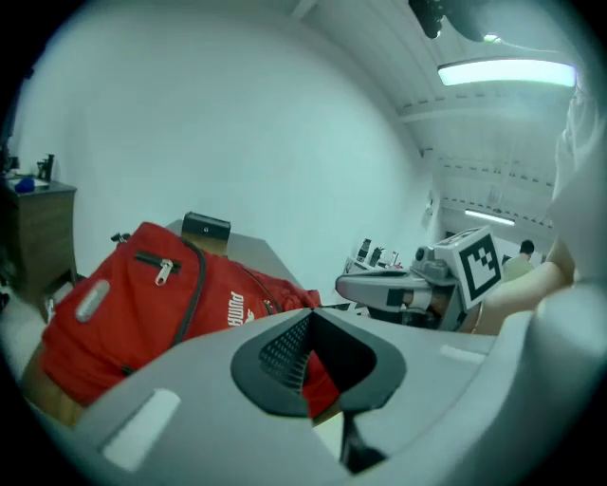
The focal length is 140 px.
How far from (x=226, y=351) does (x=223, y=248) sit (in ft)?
2.12

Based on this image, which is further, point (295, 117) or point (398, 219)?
point (398, 219)

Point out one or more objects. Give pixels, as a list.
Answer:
- backpack (142, 294)

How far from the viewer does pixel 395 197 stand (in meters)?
1.71

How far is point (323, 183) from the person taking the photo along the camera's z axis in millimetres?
1113

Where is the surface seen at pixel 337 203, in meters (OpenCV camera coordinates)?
(0.282, -0.338, 1.241)

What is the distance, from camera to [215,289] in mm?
183

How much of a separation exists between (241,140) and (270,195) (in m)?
0.40

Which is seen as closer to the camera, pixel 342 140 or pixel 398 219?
pixel 342 140

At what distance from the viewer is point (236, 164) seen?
772 mm

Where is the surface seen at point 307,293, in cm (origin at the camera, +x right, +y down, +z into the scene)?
(0.6, 14.4, 37.9)

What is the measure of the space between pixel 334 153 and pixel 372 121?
689 millimetres

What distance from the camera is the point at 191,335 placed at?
0.12 meters

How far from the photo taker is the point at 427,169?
1.82 meters

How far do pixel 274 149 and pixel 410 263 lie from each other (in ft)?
8.45

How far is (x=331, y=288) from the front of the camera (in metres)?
1.55

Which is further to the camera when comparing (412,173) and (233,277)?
(412,173)

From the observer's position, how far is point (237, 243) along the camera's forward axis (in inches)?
28.79
